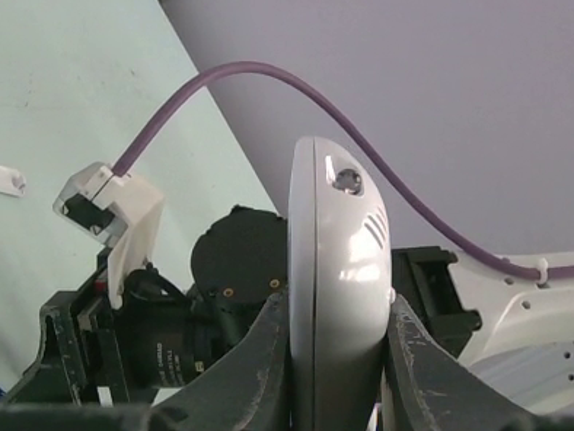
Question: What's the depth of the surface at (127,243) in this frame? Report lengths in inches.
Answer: 12.8 inches.

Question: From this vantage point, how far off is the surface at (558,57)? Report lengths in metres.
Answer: 0.754 metres.

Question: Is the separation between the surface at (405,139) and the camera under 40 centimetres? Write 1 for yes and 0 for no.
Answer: 0

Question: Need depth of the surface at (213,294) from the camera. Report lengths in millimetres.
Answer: 273 millimetres.

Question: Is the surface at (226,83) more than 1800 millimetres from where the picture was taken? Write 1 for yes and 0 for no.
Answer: 0

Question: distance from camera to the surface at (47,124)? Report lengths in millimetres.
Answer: 577 millimetres.

